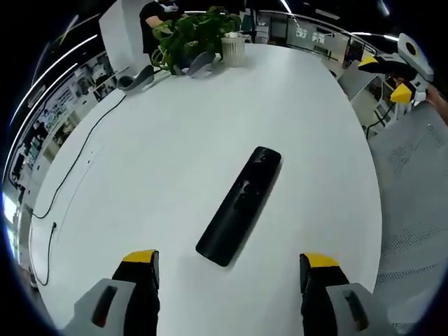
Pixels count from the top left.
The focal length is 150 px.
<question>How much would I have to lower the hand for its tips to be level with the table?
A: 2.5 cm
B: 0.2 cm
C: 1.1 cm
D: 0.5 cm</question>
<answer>A</answer>
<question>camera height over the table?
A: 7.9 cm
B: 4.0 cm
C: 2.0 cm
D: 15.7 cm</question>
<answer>D</answer>
